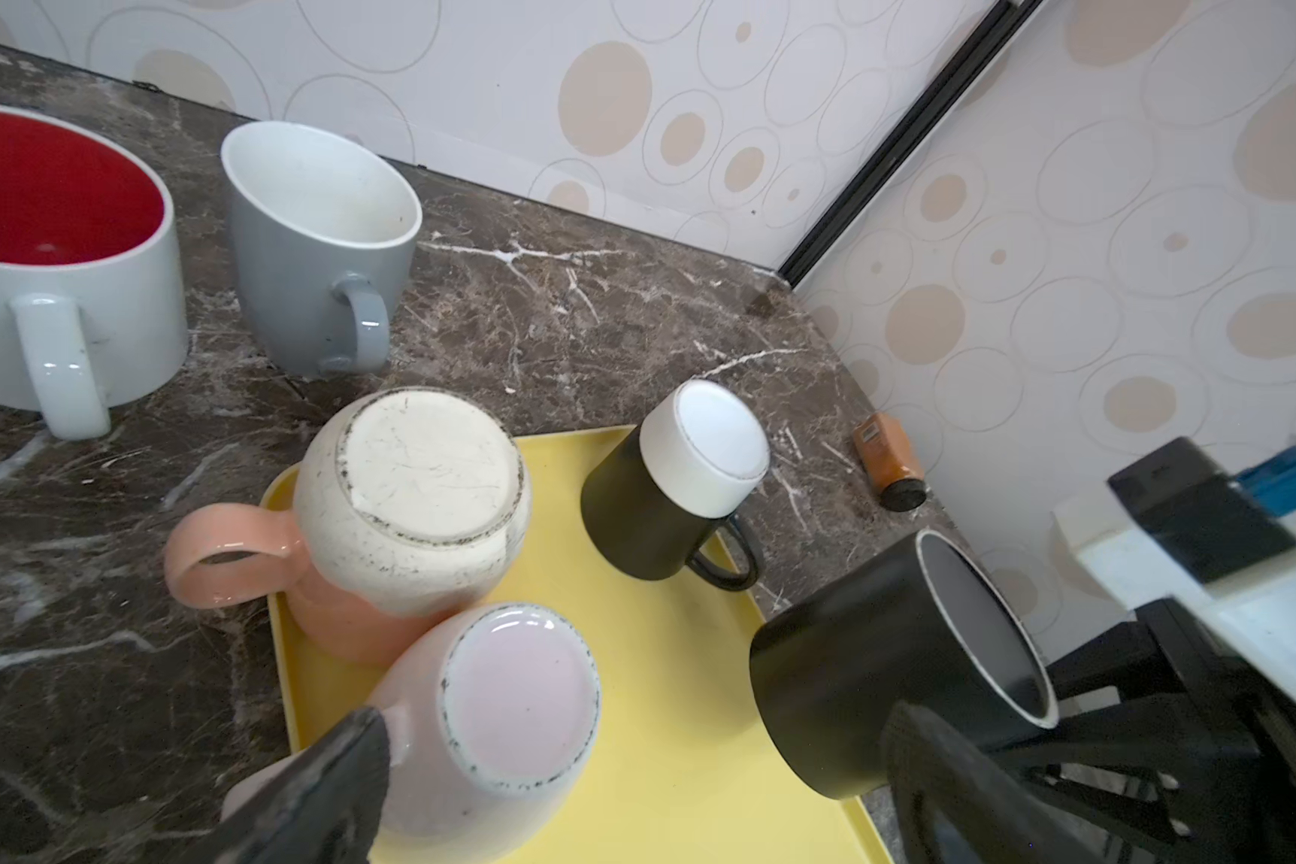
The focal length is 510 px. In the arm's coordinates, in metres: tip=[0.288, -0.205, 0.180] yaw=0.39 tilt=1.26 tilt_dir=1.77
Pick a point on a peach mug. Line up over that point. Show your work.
Peach mug: pixel (398, 540)
Going straight down, the gripper lands at: (505, 813)
Offset right in the image ~ -0.048 m
Offset up in the image ~ 0.070 m
Image right, in the arm's axes = (cos(yaw), sin(yaw)) = (cos(0.39), sin(0.39)) = (0.925, 0.380)
Image up, in the arm's axes = (-sin(yaw), cos(yaw)) = (-0.380, 0.925)
Move = offset right * image right + offset up * image up = -0.048 * (0.925, 0.380) + 0.070 * (-0.380, 0.925) = (-0.071, 0.047) m
New position = tip + move = (0.288, -0.205) + (-0.071, 0.047) = (0.217, -0.158) m
Distance to move = sqrt((-0.071)**2 + 0.047**2) = 0.085 m
Already lined up (within 0.02 m)? 0.085 >= 0.02, so no
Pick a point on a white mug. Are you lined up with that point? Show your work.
White mug: pixel (56, 333)
Going straight down, the gripper lands at: (505, 813)
Offset right in the image ~ -0.175 m
Offset up in the image ~ 0.126 m
Image right, in the arm's axes = (cos(yaw), sin(yaw)) = (cos(0.39), sin(0.39)) = (0.925, 0.380)
Image up, in the arm's axes = (-sin(yaw), cos(yaw)) = (-0.380, 0.925)
Move = offset right * image right + offset up * image up = -0.175 * (0.925, 0.380) + 0.126 * (-0.380, 0.925) = (-0.210, 0.050) m
New position = tip + move = (0.288, -0.205) + (-0.210, 0.050) = (0.078, -0.155) m
Distance to move = sqrt((-0.210)**2 + 0.050**2) = 0.216 m
Lined up (within 0.02 m)? 0.216 >= 0.02, so no
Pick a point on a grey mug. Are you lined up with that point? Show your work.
Grey mug: pixel (322, 204)
Going straight down, the gripper lands at: (505, 813)
Offset right in the image ~ -0.137 m
Offset up in the image ~ 0.249 m
Image right, in the arm's axes = (cos(yaw), sin(yaw)) = (cos(0.39), sin(0.39)) = (0.925, 0.380)
Image up, in the arm's axes = (-sin(yaw), cos(yaw)) = (-0.380, 0.925)
Move = offset right * image right + offset up * image up = -0.137 * (0.925, 0.380) + 0.249 * (-0.380, 0.925) = (-0.221, 0.178) m
New position = tip + move = (0.288, -0.205) + (-0.221, 0.178) = (0.067, -0.027) m
Distance to move = sqrt((-0.221)**2 + 0.178**2) = 0.284 m
Lined up (within 0.02 m)? 0.284 >= 0.02, so no
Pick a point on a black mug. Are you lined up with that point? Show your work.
Black mug: pixel (673, 480)
Going straight down, the gripper lands at: (505, 813)
Offset right in the image ~ 0.075 m
Offset up in the image ~ 0.152 m
Image right, in the arm's axes = (cos(yaw), sin(yaw)) = (cos(0.39), sin(0.39)) = (0.925, 0.380)
Image up, in the arm's axes = (-sin(yaw), cos(yaw)) = (-0.380, 0.925)
Move = offset right * image right + offset up * image up = 0.075 * (0.925, 0.380) + 0.152 * (-0.380, 0.925) = (0.012, 0.169) m
New position = tip + move = (0.288, -0.205) + (0.012, 0.169) = (0.300, -0.036) m
Distance to move = sqrt(0.012**2 + 0.169**2) = 0.169 m
Lined up (within 0.02 m)? 0.169 >= 0.02, so no
